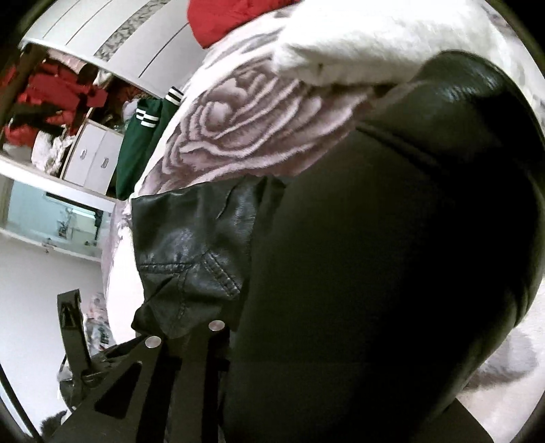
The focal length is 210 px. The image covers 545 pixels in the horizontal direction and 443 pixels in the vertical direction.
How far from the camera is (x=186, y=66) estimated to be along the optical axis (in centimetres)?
112.2

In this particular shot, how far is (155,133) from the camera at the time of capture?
673mm

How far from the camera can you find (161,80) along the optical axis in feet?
3.453

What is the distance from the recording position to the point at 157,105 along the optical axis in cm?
65.6
